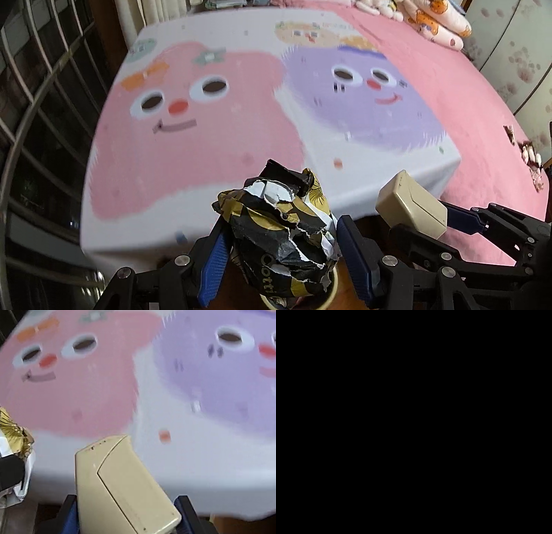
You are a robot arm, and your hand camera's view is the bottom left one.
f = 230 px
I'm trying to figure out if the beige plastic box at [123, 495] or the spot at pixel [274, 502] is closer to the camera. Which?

I'd say the beige plastic box at [123, 495].

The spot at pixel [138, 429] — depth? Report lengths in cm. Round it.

It's roughly 27 centimeters from the lens.

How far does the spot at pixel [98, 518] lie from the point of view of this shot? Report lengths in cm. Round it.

Roughly 10 centimeters from the viewpoint.

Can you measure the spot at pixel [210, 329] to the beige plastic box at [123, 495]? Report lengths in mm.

They're about 348 millimeters apart.

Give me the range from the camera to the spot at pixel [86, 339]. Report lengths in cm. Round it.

The depth is 39 centimeters.

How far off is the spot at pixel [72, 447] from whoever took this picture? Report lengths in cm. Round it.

Roughly 27 centimeters.

